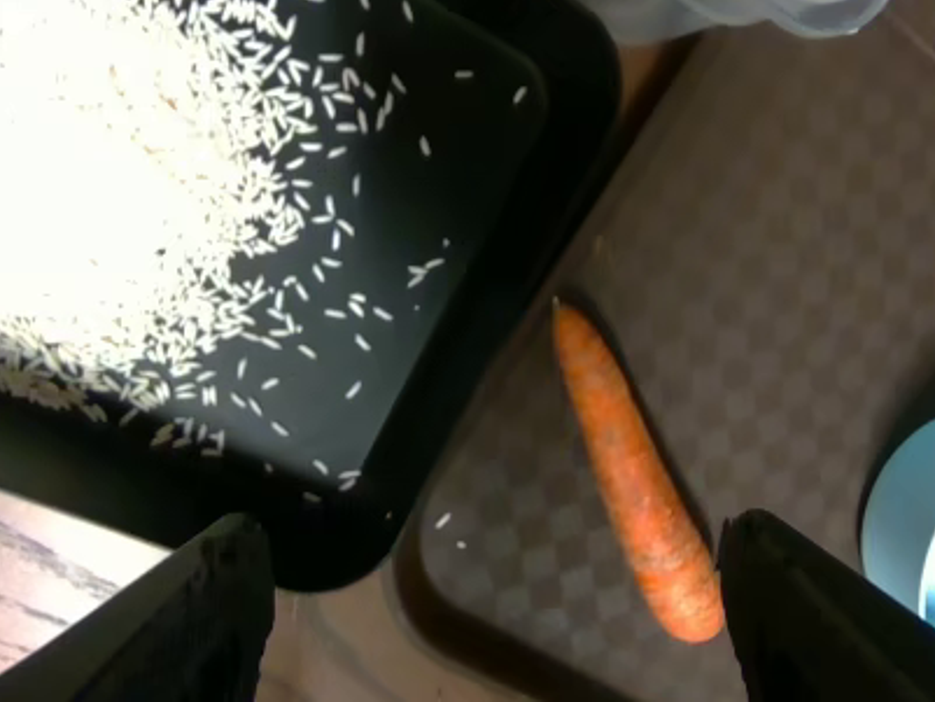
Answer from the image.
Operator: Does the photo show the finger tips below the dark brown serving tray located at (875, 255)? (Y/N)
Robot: Y.
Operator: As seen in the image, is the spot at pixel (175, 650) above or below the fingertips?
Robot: In the image, the spot at pixel (175, 650) is below the fingertips.
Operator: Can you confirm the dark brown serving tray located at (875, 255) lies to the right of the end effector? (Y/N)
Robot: Y
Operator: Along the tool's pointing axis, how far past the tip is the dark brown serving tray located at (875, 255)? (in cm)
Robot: In the pointing direction, the distance still to close between the jaws and the dark brown serving tray located at (875, 255) is 19.8 centimeters.
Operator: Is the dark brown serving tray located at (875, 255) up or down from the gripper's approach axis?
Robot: In gripper coordinates, pointing straight at the dark brown serving tray located at (875, 255) requires the gripper to move down.
